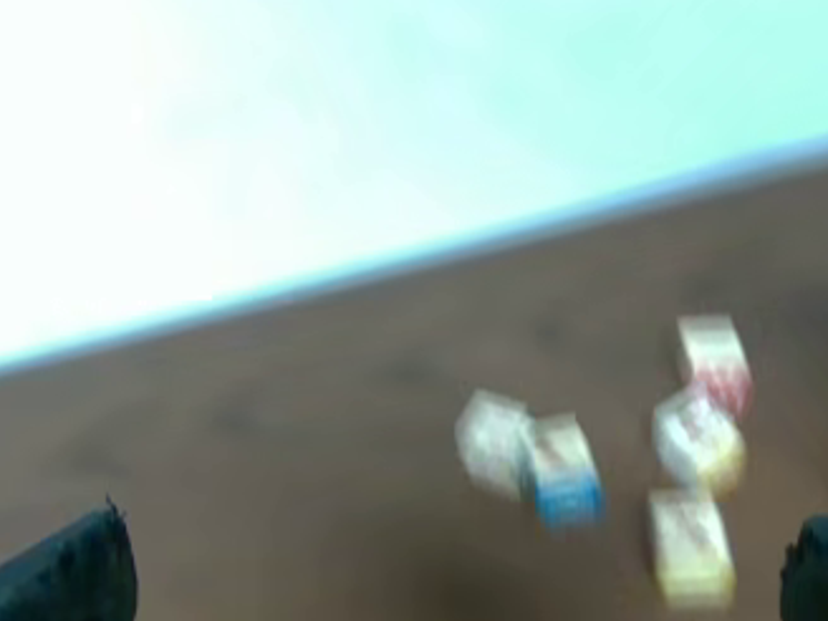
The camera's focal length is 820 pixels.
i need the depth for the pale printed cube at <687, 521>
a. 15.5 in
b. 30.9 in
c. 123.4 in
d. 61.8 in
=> a.
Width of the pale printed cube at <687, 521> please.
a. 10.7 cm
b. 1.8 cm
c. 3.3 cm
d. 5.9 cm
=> c.
